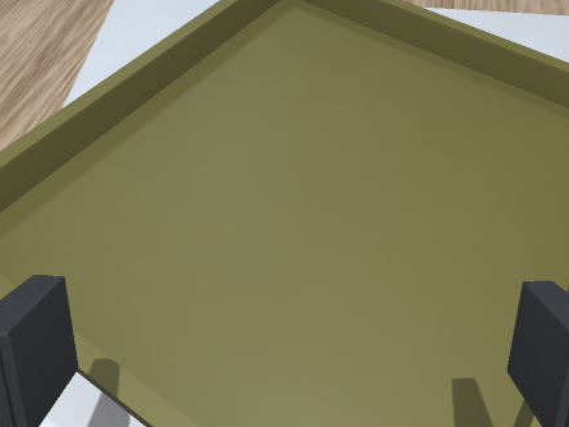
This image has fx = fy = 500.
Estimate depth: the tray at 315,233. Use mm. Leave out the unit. 218
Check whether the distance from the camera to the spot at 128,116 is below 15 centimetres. nope
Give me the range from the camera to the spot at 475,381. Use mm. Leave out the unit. 179
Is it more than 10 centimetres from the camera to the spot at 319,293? yep
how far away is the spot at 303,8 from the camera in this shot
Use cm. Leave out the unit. 32.2
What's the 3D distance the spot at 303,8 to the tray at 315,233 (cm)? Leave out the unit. 17.4
